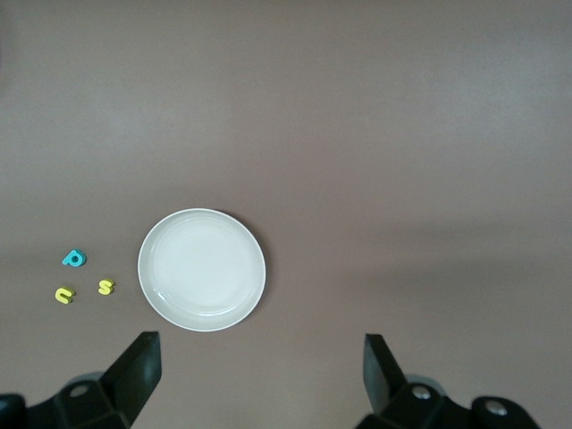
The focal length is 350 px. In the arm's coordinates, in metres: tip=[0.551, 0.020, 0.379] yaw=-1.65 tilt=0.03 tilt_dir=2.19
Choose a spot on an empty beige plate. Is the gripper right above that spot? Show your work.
Empty beige plate: pixel (202, 270)
Spot straight below the gripper: (284, 221)
Error right in the image ≈ -0.131 m
Error up in the image ≈ -0.078 m
Image right, in the arm's axes = (cos(yaw), sin(yaw)) = (cos(-1.65), sin(-1.65)) = (-0.079, -0.997)
Image up, in the arm's axes = (-sin(yaw), cos(yaw)) = (0.997, -0.079)
Move = error right · image right + error up · image up = -0.131 · (-0.079, -0.997) + (-0.078) · (0.997, -0.079) = (-0.067, 0.137) m
Target = tip + move = (0.551, 0.020) + (-0.067, 0.137) = (0.484, 0.157) m
Distance to move = √((-0.067)² + 0.137²) = 0.153 m
Lined up (within 0.02 m)? 0.153 ≥ 0.02, so no
